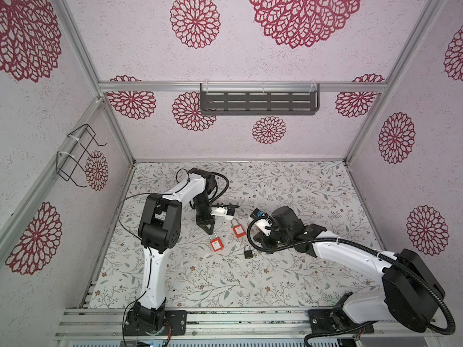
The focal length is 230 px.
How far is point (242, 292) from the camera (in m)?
0.82
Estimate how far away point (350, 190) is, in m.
1.12
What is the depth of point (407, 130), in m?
0.88
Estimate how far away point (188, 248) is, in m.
0.93
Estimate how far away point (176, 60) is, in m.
0.87
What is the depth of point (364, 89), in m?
0.96
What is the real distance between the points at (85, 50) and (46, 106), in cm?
28.2
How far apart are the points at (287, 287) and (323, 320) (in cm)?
14.6
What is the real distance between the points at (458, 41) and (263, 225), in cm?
80.1
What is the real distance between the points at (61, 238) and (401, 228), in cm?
126.2
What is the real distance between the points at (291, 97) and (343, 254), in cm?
66.6
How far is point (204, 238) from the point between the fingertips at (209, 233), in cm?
5.1
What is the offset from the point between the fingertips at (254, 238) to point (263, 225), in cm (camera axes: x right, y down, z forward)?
1.9, -6.5, -9.3
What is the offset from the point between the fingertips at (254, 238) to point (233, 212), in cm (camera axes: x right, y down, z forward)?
-7.8, -9.2, 1.5
